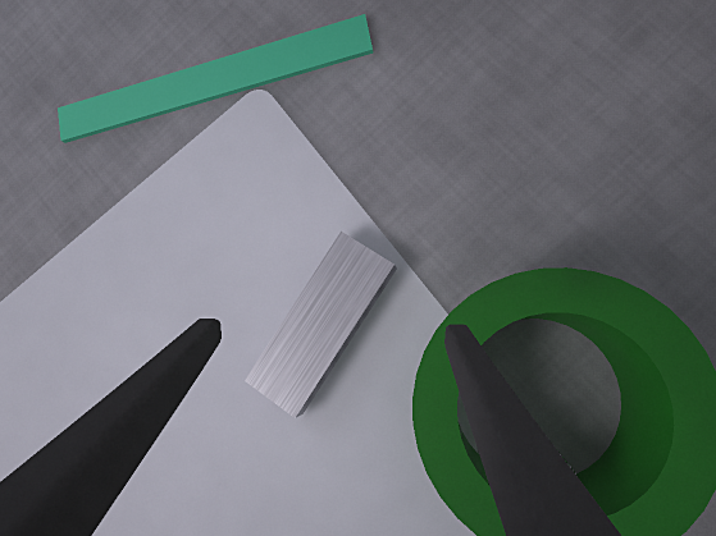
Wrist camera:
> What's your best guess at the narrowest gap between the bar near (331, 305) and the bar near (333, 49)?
99 mm
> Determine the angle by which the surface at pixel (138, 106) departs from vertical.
90°
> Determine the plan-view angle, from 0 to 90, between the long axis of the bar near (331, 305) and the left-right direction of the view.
57°
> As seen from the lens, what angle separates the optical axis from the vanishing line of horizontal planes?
76°
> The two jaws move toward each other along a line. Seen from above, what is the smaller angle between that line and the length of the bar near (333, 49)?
12°
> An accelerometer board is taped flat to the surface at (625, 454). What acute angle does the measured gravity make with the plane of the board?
0°
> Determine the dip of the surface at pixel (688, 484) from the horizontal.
0°
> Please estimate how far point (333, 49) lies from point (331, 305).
144 mm
